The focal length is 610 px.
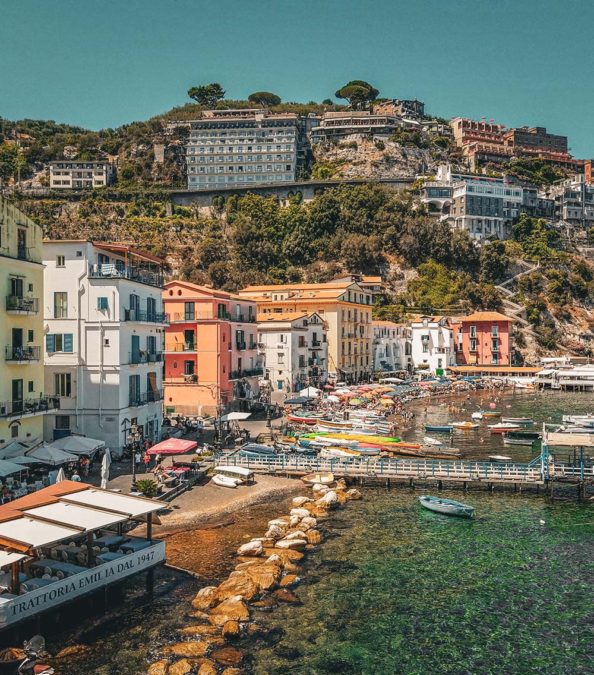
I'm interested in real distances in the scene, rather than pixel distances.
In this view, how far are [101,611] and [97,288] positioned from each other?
72.7ft

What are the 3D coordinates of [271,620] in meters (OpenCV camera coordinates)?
(-0.83, 9.28, 20.19)

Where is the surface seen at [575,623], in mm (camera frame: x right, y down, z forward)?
(9449, 9671, 20828)

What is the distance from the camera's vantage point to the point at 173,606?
68.7 feet

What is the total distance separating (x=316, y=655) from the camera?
1853 centimetres

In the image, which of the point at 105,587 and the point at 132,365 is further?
the point at 132,365

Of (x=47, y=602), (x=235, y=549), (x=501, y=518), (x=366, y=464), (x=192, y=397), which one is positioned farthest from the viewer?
(x=192, y=397)

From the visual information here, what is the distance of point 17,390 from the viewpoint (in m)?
32.3

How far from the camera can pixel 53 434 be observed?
37.8 metres

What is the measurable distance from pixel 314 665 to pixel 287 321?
167 ft

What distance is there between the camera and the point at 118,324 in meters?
37.7

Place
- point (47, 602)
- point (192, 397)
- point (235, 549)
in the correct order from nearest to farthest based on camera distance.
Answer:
point (47, 602)
point (235, 549)
point (192, 397)

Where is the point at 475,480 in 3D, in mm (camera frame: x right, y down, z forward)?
(10807, 8650, 37219)

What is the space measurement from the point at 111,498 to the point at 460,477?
895 inches

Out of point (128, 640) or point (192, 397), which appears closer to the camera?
point (128, 640)

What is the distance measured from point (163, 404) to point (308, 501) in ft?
70.6

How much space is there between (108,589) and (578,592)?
56.2 ft

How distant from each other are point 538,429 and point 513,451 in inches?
433

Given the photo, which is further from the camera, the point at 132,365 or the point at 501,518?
the point at 132,365

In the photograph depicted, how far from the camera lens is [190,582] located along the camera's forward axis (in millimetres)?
22969

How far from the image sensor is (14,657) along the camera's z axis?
55.9 feet

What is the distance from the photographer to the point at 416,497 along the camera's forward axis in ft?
116

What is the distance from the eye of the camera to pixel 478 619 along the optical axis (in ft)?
69.1
